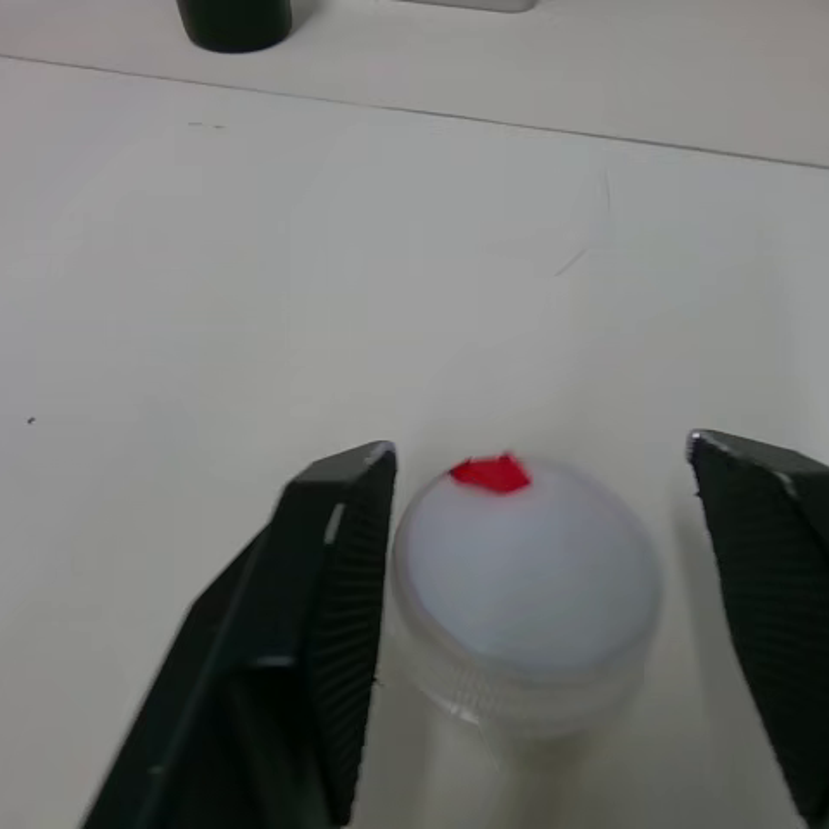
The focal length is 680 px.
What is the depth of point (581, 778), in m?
0.09
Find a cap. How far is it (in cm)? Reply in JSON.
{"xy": [522, 586], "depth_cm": 8.8}
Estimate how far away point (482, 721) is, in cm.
9.0
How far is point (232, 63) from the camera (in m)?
0.23
